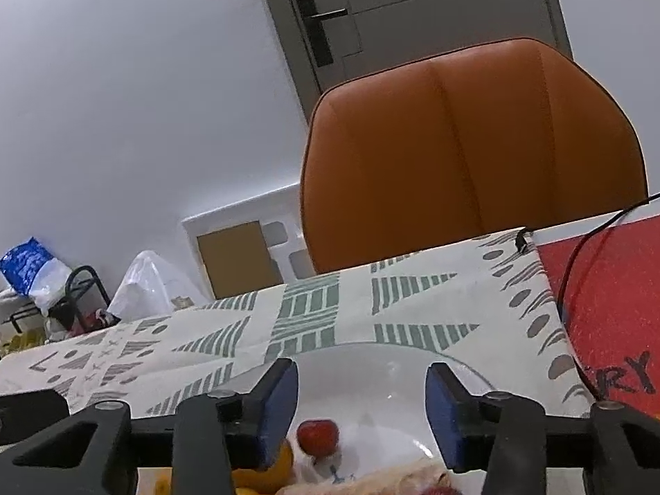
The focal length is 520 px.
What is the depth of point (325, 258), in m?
0.665
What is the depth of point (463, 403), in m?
0.097
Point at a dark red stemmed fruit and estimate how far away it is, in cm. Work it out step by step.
Position in the image: (318, 436)
Edges: (296, 438), (339, 438)
Apparent size = 339 - 296 = 43 px
True size: about 2.3 cm
Distance = focal length * true size / apparent size = 520 * 2.3 / 43 = 27.8 cm
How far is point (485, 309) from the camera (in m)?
0.365
